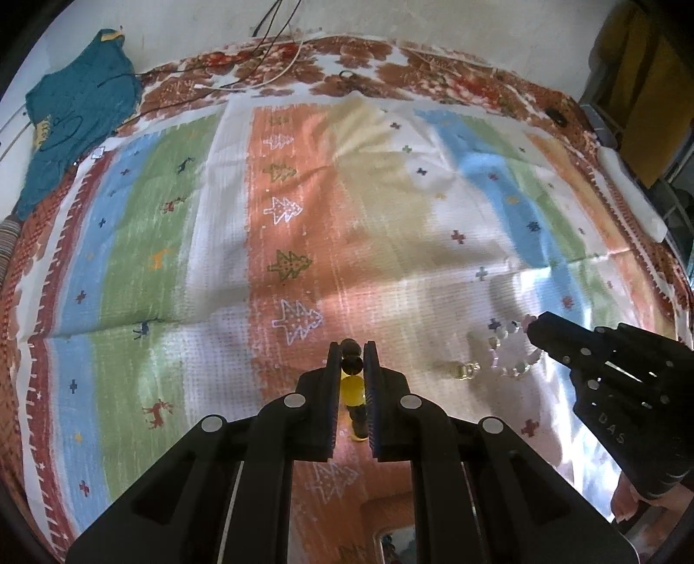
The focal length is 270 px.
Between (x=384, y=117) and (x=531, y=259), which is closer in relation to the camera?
(x=531, y=259)

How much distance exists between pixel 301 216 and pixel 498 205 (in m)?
0.27

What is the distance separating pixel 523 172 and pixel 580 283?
24.2 centimetres

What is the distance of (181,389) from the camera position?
0.18m

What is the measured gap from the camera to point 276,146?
326 millimetres

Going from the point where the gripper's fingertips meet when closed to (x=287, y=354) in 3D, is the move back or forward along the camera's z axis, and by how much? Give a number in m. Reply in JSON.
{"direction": "forward", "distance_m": 0.080}

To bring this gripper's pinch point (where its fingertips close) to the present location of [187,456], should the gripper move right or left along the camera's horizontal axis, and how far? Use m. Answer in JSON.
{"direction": "left", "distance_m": 0.042}

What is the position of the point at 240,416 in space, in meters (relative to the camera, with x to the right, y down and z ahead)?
(-0.087, 0.102, 0.178)

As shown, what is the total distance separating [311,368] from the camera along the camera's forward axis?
20.9 centimetres

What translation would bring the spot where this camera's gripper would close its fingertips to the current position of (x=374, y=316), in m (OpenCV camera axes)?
(0.020, -0.008, 0.105)

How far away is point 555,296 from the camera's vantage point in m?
0.27

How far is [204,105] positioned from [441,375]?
0.60 meters

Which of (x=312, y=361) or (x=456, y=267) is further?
(x=456, y=267)

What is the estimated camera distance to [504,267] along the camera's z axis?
26.7 centimetres

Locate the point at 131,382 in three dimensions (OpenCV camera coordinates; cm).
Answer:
(-20.0, 8.7, 16.8)

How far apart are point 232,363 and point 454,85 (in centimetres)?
80.2

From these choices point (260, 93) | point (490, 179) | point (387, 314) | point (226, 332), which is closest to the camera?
point (226, 332)

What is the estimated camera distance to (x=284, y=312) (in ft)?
0.72

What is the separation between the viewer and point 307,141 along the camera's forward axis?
0.34 meters

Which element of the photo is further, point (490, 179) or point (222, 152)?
point (490, 179)

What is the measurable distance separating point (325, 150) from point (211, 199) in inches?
6.61

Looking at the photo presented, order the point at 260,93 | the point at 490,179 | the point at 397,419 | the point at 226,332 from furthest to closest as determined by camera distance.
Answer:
the point at 260,93
the point at 490,179
the point at 226,332
the point at 397,419

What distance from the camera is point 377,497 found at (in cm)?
16.4

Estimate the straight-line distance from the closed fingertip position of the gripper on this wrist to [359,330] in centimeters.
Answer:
10.0

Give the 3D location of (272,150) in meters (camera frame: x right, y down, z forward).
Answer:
(-0.110, -0.187, 0.322)

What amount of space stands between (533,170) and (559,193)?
0.07m

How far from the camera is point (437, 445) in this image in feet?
0.18
